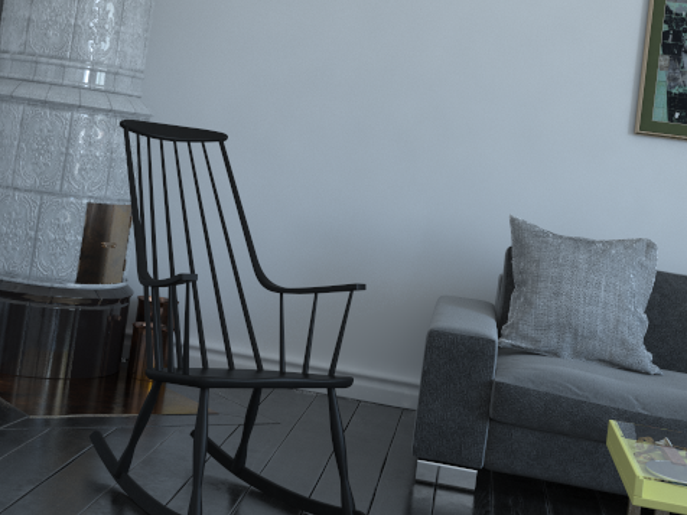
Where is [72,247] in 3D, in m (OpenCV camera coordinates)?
(-1.02, -0.04, 4.82)

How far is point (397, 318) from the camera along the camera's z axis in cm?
532

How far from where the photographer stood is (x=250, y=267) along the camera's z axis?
211 inches

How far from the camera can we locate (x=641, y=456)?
10.3 meters

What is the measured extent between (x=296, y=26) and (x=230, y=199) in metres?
0.78

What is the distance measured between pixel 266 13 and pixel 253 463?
2.03 m

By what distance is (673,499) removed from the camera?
295cm

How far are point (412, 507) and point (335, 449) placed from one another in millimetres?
463

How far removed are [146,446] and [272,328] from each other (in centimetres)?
135

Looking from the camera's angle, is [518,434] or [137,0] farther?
[137,0]

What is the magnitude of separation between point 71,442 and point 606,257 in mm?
1959

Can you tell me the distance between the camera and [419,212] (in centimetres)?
528

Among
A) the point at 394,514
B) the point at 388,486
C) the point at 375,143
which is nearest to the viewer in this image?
the point at 394,514

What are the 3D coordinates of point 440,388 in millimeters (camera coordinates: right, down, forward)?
(301, 401, 4154)

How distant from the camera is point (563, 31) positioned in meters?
5.16

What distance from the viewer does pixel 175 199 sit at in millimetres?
5386

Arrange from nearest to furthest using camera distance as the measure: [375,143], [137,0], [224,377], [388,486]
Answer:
[224,377] → [388,486] → [137,0] → [375,143]

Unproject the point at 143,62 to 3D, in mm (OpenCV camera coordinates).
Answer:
(-803, -775, 5038)

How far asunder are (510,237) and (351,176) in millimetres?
684

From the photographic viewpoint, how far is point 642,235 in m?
5.19

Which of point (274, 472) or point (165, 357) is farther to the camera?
point (165, 357)

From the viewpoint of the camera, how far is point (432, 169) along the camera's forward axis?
5256mm

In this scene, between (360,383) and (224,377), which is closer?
(224,377)
